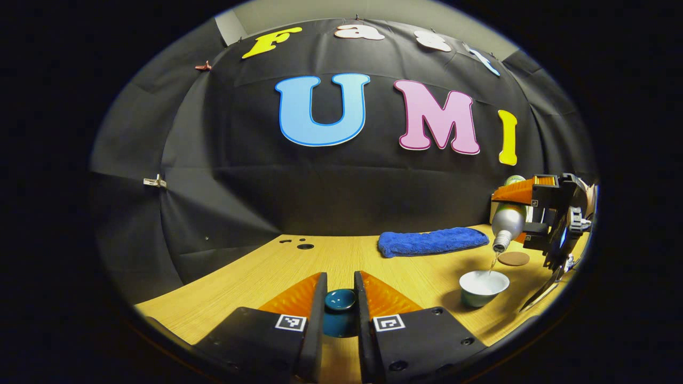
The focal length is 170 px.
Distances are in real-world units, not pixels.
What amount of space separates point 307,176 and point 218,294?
1.545ft

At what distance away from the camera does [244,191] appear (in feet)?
1.865

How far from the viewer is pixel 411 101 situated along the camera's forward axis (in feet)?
1.597

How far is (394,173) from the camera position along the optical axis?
0.554 m

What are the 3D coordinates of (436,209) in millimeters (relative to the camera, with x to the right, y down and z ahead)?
(363, 57, 579)

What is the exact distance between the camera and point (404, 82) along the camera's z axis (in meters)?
0.474

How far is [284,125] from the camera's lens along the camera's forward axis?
0.509 meters

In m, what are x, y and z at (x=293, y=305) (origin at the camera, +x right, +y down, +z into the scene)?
(-0.029, 0.076, 0.081)

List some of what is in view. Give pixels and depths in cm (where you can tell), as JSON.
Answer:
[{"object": "wooden table", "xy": [277, 266], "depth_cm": 34.5}, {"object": "dark teal teacup lid", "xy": [340, 300], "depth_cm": 10.5}, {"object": "blue folded towel", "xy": [431, 241], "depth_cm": 44.2}, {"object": "water bottle", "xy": [507, 224]}, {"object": "open teacup", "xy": [483, 287]}, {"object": "round brown coaster", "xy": [514, 258]}]

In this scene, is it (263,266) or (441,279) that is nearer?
(441,279)

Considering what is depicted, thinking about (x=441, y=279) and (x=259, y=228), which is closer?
(x=441, y=279)

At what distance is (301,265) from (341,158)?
0.383 m

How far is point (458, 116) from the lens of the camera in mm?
479

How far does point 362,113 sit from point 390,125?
106 mm

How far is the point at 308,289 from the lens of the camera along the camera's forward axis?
0.349 feet

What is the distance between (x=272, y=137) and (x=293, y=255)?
438 mm

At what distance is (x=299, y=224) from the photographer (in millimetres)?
609

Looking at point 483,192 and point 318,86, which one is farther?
point 483,192
